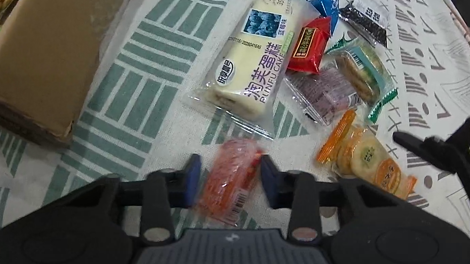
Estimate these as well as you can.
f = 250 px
Operator: Drag the red packet at (308,45) horizontally toward the nearest side edge of the frame. Which of its sides is at the back, right or left?
1. right
2. left
Robot: 2
Operator: If this photo were flipped horizontally, which side would the red packet at (308,45) be on, right or left?
1. right
2. left
Robot: 2
Operator: In this frame rotated by 180 degrees, is the black-and-white sachet at (366,19) to the left or right of the orange-red snack packet at (230,179)?
1. left
2. right
Robot: 1
Operator: Which arrow key, right or left, moves a cursor on this image from the black-and-white sachet at (366,19) toward the cream cake pack?
1. left
2. right
Robot: 1
Operator: Would the orange-red snack packet at (230,179) need a longer hook than the black-and-white sachet at (366,19) to pull it in to the camera?
1. yes
2. no
Robot: 2
